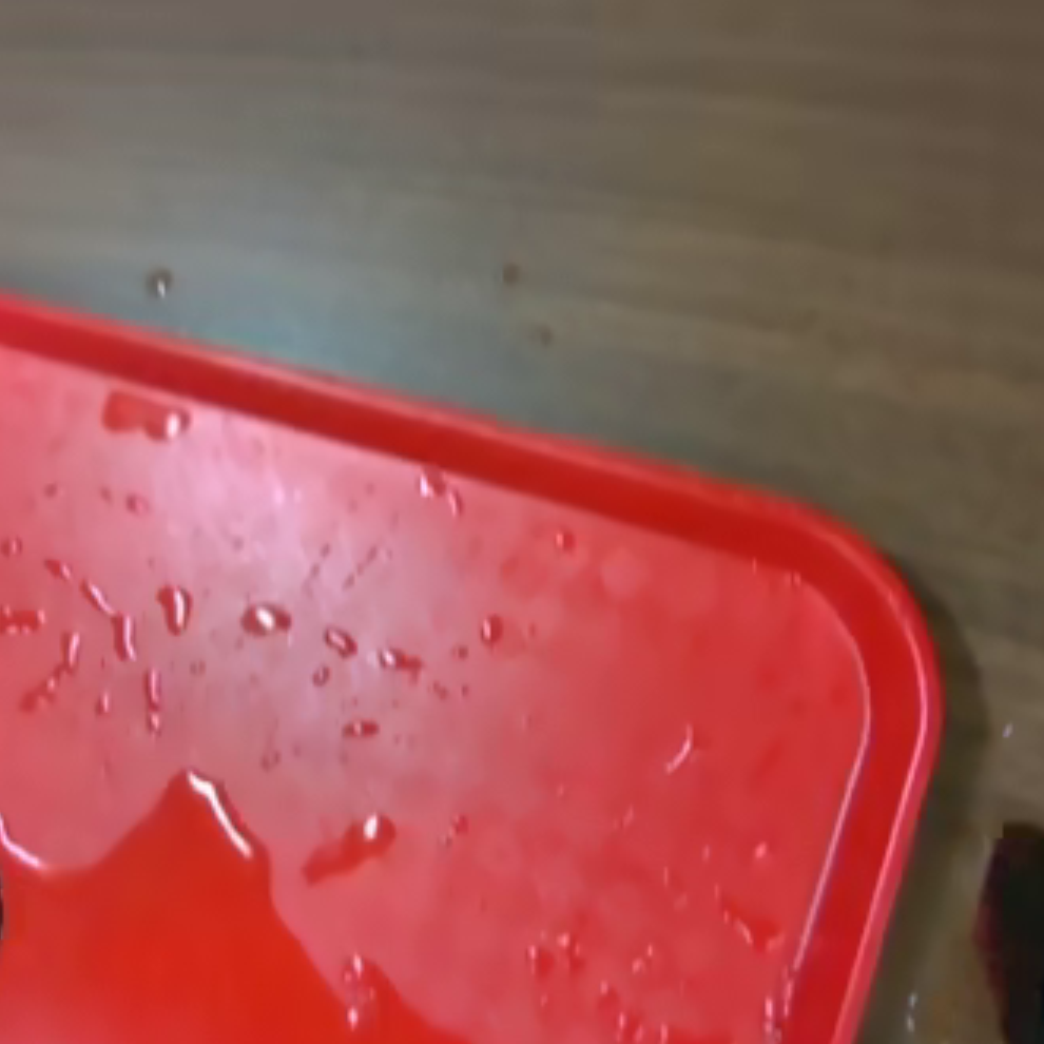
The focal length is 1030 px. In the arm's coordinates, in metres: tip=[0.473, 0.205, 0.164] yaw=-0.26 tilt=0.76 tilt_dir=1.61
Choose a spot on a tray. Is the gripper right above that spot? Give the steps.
Tray: at (416, 703)
Spot straight below the gripper: (680, 829)
Gap right in the picture: about -0.070 m
Gap up in the picture: about 0.032 m
Picture right, in the arm's axes = (cos(yaw), sin(yaw)) = (cos(-0.26), sin(-0.26)) = (0.966, -0.257)
Picture up, in the arm's axes = (-sin(yaw), cos(yaw)) = (0.257, 0.966)
Move = gap right * picture right + gap up * picture up = -0.070 * (0.966, -0.257) + 0.032 * (0.257, 0.966) = (-0.059, 0.049) m
New position = tip + move = (0.473, 0.205) + (-0.059, 0.049) = (0.414, 0.254) m
Distance to move = sqrt((-0.059)^2 + 0.049^2) = 0.077 m
Lined up (within 0.02 m)? 0.077 >= 0.02, so no
